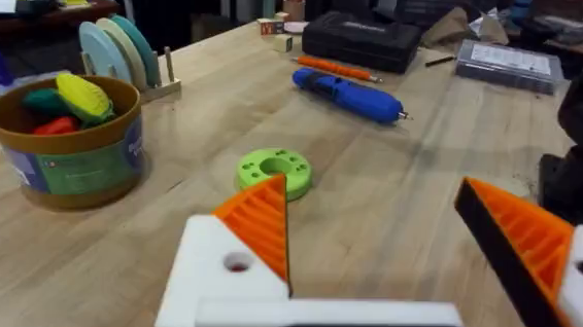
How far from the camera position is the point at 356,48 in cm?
77.8

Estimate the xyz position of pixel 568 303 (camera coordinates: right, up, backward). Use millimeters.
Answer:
(102, -52, -139)

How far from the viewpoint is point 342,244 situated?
0.383 meters

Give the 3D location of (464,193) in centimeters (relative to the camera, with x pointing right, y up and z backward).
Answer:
(8.5, -1.5, -18.5)

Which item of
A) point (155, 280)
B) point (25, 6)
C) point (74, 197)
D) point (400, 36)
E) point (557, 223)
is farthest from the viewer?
point (25, 6)

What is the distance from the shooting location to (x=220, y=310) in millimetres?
106

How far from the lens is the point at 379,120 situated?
1.928ft

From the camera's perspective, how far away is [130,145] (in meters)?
0.389

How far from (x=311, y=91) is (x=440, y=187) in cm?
28.6

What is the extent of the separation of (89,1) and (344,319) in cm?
170.1

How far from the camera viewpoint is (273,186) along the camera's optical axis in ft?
0.566

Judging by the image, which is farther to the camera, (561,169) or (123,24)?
(123,24)

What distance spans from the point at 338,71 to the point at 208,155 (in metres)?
0.369

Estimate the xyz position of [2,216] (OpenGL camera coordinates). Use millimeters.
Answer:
(-296, -54, -380)

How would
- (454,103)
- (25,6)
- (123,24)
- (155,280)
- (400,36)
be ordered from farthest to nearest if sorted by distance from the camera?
(25,6)
(400,36)
(454,103)
(123,24)
(155,280)

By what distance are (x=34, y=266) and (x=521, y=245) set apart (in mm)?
376

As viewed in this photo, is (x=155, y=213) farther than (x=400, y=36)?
No

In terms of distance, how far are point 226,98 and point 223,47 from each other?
24.9cm

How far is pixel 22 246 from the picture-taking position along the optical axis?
35.1cm

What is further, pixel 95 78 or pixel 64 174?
pixel 95 78

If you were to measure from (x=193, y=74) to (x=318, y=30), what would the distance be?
28.3 centimetres

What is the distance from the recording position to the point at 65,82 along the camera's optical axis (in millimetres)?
393

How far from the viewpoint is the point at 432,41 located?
93.9 cm
